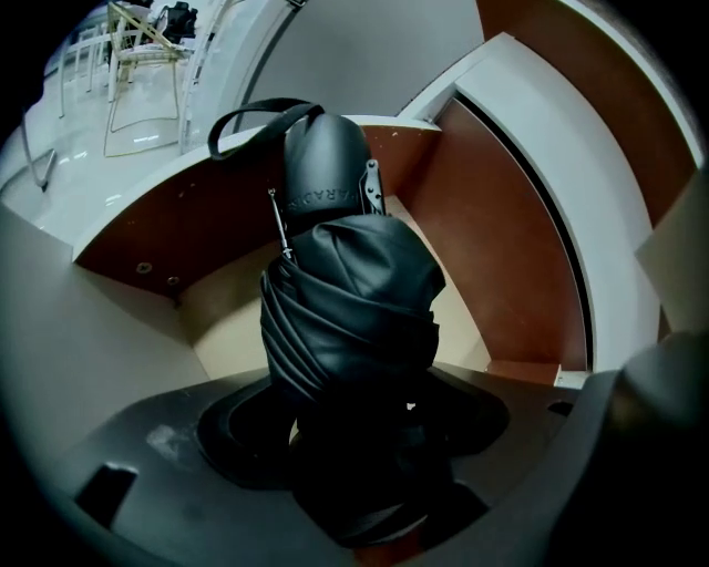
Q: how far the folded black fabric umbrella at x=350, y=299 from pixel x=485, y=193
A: Roughly 156 millimetres in a straight line.
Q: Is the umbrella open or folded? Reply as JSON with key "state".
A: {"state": "folded"}
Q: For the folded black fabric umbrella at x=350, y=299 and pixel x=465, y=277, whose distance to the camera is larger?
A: It's pixel x=465, y=277.
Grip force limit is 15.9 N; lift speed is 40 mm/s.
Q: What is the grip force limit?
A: 15.9 N
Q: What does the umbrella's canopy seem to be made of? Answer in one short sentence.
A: It seems to be made of fabric.
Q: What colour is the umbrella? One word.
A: Black
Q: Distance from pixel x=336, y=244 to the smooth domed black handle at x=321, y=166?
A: Best guess: 46 millimetres.
